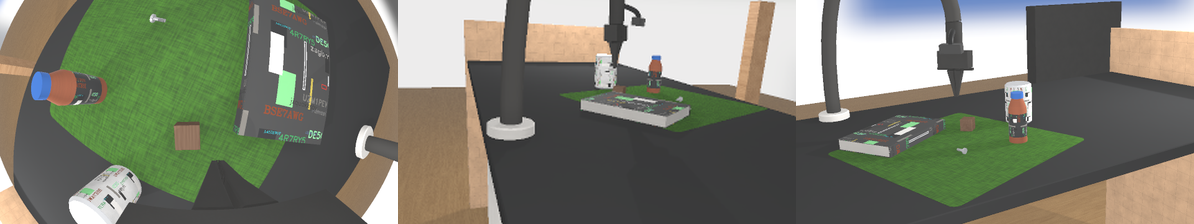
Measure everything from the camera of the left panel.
hand lateral shift for the bolt at (x=157, y=19) - Left: 3.1 inches.
jaw tip to the cube at (x=187, y=135) distance - 2.6 inches.
left/right shift for the book at (x=284, y=74) - Right: 4.0 inches.
remaining stroke from fingertips to the book at (x=284, y=74) - 2.6 inches.
the bolt at (x=157, y=19) offset from the fingertips along pointing direction - 3.3 inches.
